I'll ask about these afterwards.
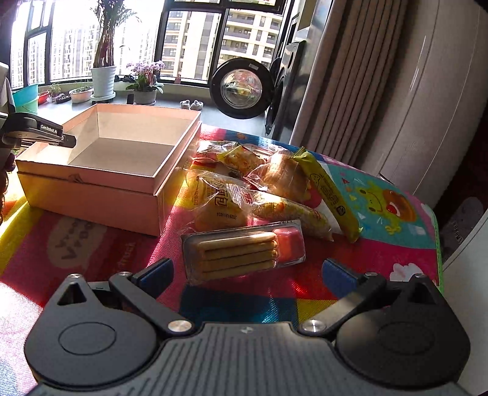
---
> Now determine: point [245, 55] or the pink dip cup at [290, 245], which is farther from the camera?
Point [245, 55]
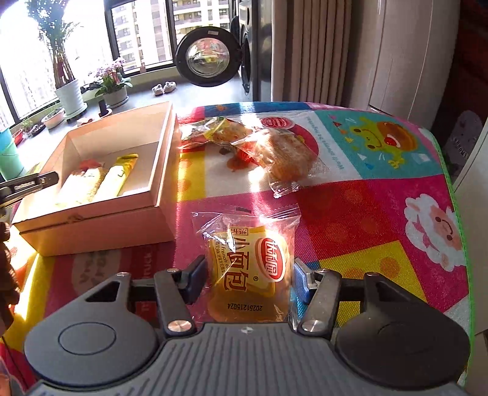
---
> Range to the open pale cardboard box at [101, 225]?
Around 180 mm
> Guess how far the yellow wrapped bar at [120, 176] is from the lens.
Around 264 mm
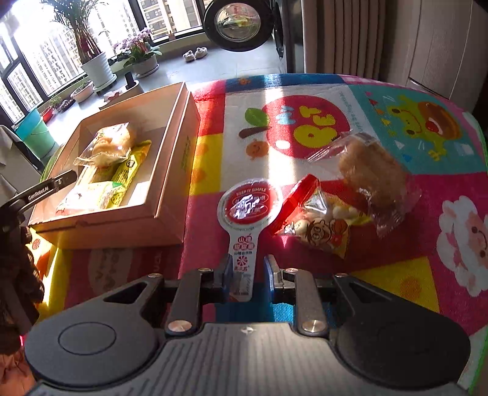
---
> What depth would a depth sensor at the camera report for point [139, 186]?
Around 262 mm
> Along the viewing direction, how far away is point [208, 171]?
Around 263 mm
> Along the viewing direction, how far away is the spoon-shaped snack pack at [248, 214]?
Around 225 mm
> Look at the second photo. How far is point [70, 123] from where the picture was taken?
Around 1787 mm
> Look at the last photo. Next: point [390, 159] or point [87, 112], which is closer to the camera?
Point [390, 159]
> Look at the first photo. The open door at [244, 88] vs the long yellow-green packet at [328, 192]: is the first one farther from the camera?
Yes
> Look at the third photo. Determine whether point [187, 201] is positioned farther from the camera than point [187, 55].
No
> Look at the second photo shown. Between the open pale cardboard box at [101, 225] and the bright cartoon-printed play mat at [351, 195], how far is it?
Around 271 mm
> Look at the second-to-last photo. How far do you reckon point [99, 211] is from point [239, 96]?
Around 1821 mm
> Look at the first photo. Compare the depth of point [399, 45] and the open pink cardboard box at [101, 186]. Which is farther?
Point [399, 45]
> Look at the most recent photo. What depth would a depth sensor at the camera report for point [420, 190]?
Around 197 mm
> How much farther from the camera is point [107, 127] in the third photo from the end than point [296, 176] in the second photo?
76 mm
